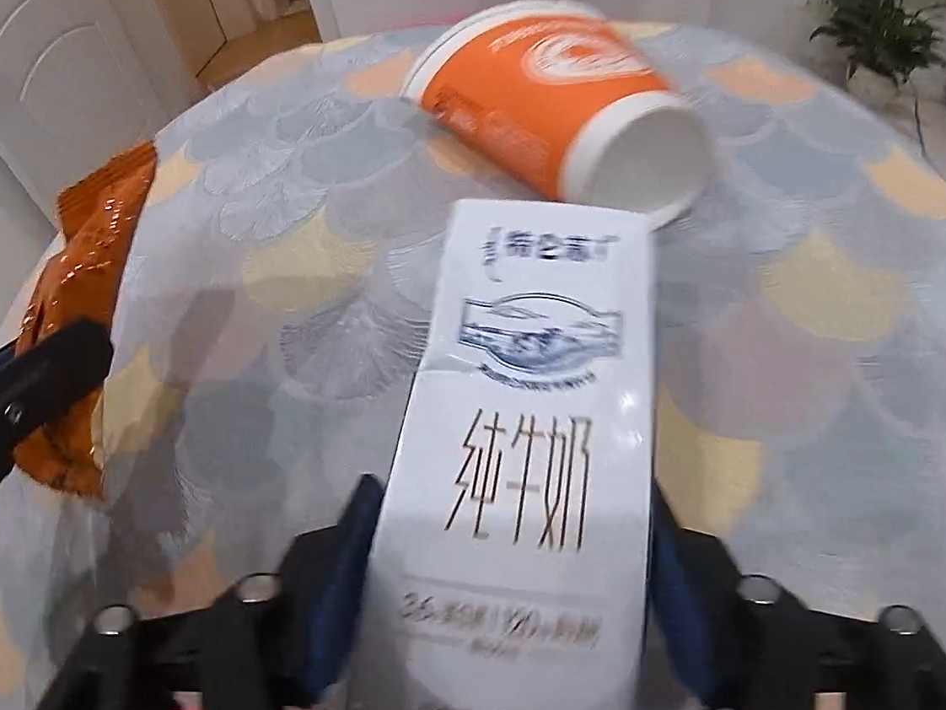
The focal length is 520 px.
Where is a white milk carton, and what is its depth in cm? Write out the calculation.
Pixel: (530, 457)
Edges: (388, 478), (650, 492)
Size in the image = √((650 - 388)² + (492 - 478)²) = 262 px
True size ≈ 5.2 cm
Depth = focal length × true size / size in the image = 520 × 5.2 / 262 = 10.3 cm
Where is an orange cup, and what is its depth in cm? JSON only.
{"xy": [556, 103], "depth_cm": 14.9}
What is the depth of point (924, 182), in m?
0.179
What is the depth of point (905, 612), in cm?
6.0
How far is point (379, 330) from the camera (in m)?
0.165
